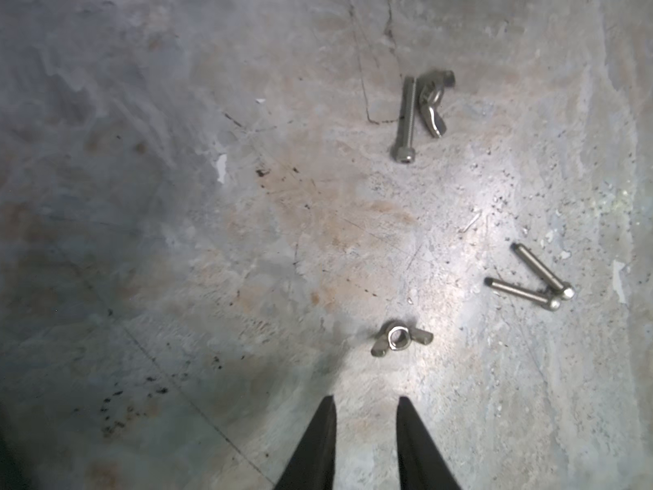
Q: Is the fingertip distance to the silver screw seen at (405, 154) shorter than 20 cm? (Y/N)
A: Y
